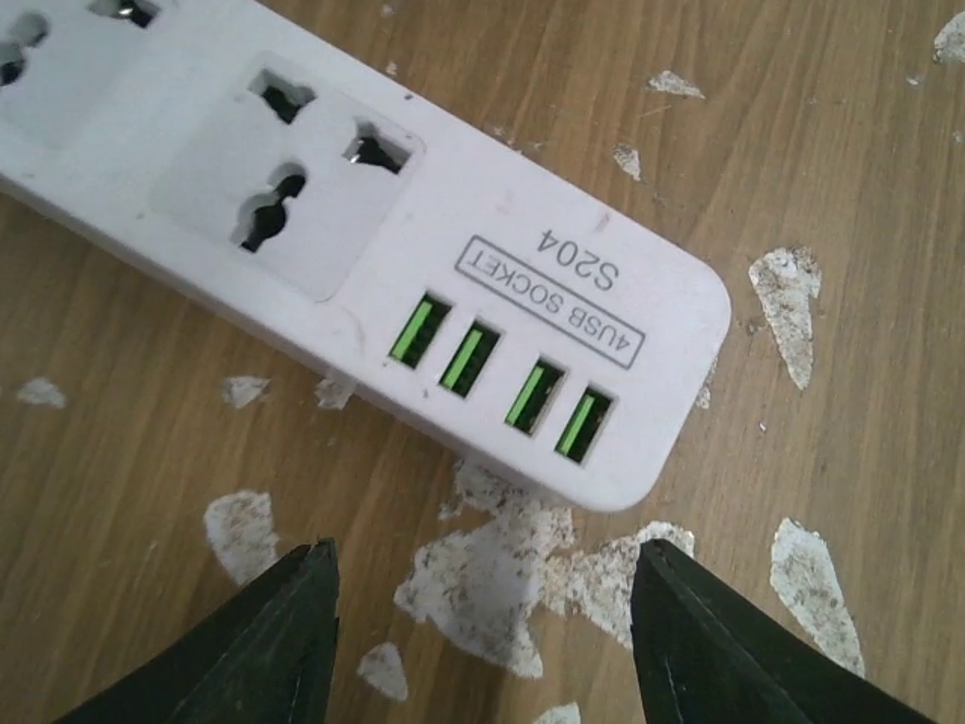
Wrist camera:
**Question:** Align with the white power strip: left or right?
**Answer:** Left.

**Question:** Which direction along the image's vertical axis must the gripper shift to point at the white power strip?
**Answer:** Up.

